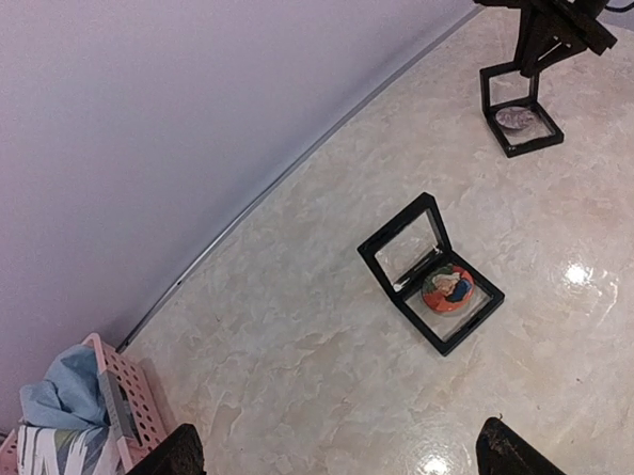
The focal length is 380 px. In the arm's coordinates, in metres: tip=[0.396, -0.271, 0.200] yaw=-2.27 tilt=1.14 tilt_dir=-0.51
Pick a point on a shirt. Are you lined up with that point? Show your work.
Shirt: pixel (58, 392)
Spot straight below the gripper: (440, 471)
Error right in the picture: about -0.377 m
Error up in the picture: about 0.063 m
Picture right, in the arm's axes = (cos(yaw), sin(yaw)) = (cos(-2.27), sin(-2.27)) = (-0.644, -0.765)
Picture up, in the arm's axes = (-sin(yaw), cos(yaw)) = (0.765, -0.644)
Move = error right * picture right + error up * picture up = -0.377 * (-0.644, -0.765) + 0.063 * (0.765, -0.644) = (0.291, 0.248) m
Target = tip + move = (0.396, -0.271) + (0.291, 0.248) = (0.687, -0.023) m
Distance to move = sqrt(0.291^2 + 0.248^2) = 0.382 m
Lined up (within 0.02 m)? 0.382 >= 0.02, so no
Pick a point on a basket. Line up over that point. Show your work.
Basket: pixel (127, 398)
Spot straight below the gripper: (440, 471)
Error right in the picture: about -0.281 m
Error up in the picture: about 0.067 m
Picture right, in the arm's axes = (cos(yaw), sin(yaw)) = (cos(-2.27), sin(-2.27)) = (-0.644, -0.765)
Picture up, in the arm's axes = (-sin(yaw), cos(yaw)) = (0.765, -0.644)
Move = error right * picture right + error up * picture up = -0.281 * (-0.644, -0.765) + 0.067 * (0.765, -0.644) = (0.232, 0.172) m
Target = tip + move = (0.396, -0.271) + (0.232, 0.172) = (0.628, -0.099) m
Distance to move = sqrt(0.232^2 + 0.172^2) = 0.289 m
Lined up to begin with (within 0.02 m)? 0.289 >= 0.02, so no
